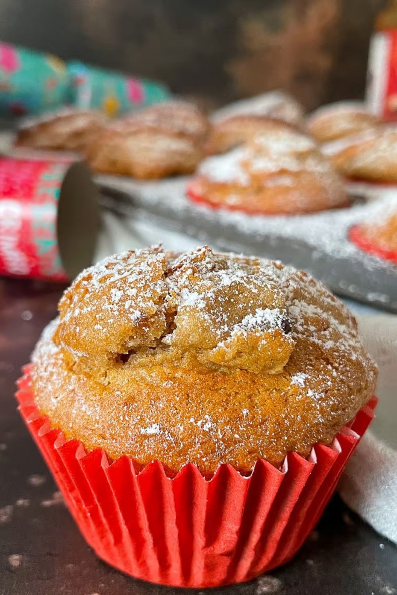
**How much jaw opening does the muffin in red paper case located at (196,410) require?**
74mm

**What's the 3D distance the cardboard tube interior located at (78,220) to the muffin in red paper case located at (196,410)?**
153mm

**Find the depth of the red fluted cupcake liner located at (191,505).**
180mm

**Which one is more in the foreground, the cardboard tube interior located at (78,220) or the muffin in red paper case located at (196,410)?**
The muffin in red paper case

